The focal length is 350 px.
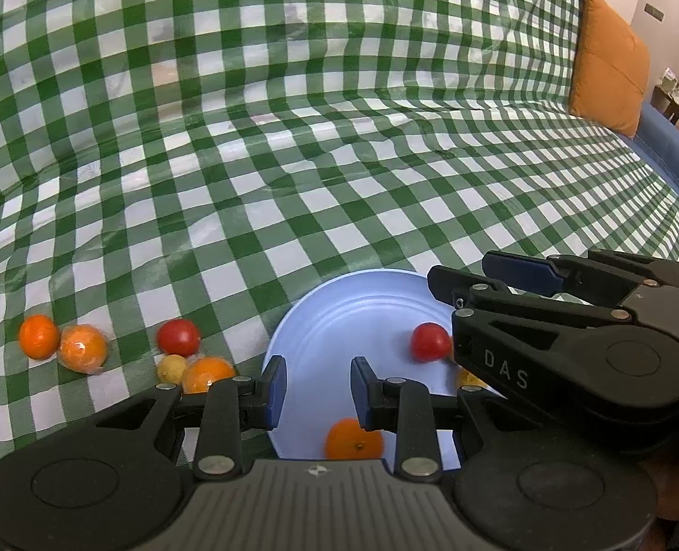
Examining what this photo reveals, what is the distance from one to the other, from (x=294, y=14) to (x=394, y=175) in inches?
10.67

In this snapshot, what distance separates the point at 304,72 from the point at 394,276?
0.351m

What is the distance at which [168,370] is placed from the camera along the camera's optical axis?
0.220m

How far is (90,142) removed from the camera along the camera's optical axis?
337 mm

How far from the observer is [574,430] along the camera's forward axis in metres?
0.068

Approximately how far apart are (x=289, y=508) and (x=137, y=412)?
0.054 m

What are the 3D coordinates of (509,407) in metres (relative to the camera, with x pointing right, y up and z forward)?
(0.047, -0.036, 0.082)

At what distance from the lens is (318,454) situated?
210 mm

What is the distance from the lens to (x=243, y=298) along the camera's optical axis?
0.928ft

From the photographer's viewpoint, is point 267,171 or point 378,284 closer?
point 378,284

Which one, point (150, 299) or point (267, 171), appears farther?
point (267, 171)

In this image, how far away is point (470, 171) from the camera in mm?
444

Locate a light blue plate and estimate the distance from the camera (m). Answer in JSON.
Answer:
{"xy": [330, 305], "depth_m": 0.273}

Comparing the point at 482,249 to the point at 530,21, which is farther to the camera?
the point at 530,21

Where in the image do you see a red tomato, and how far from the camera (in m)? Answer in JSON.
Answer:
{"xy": [430, 341], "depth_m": 0.256}

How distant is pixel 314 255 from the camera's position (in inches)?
12.45

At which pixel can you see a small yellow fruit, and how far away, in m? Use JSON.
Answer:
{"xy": [170, 368], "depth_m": 0.220}

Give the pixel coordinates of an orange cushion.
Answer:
[609,63]

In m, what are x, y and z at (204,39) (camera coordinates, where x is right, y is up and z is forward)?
(-0.166, 0.301, 0.340)

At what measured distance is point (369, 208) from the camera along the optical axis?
0.365 meters

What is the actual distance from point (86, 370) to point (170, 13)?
40.0 centimetres
